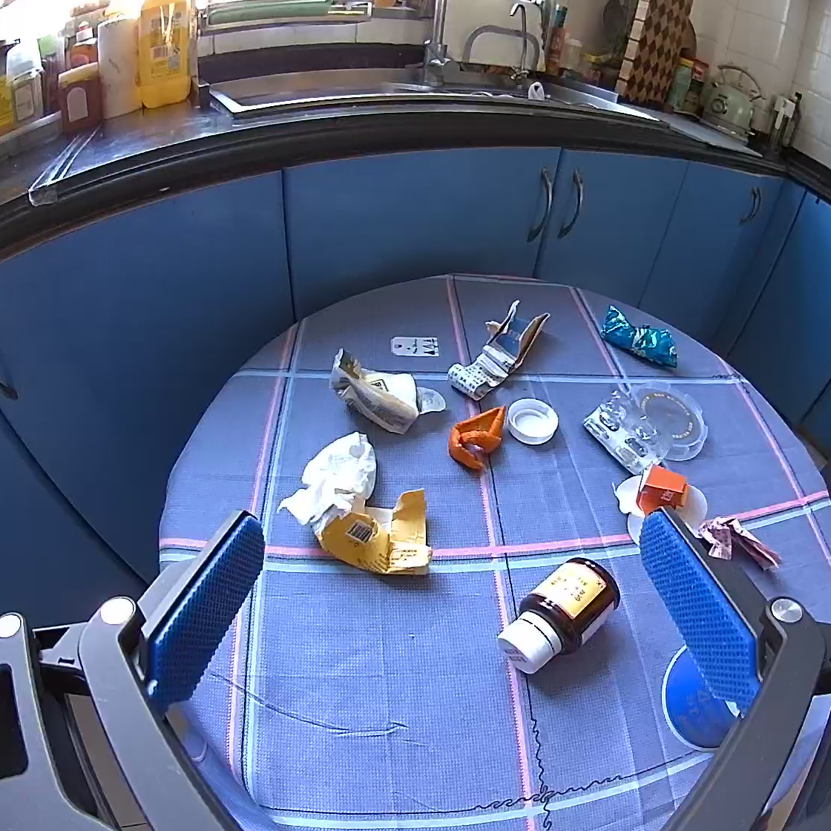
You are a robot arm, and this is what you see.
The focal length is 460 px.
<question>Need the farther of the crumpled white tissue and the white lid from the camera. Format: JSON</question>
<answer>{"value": "white lid"}</answer>
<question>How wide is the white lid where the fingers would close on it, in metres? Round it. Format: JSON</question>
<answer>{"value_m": 0.04}</answer>
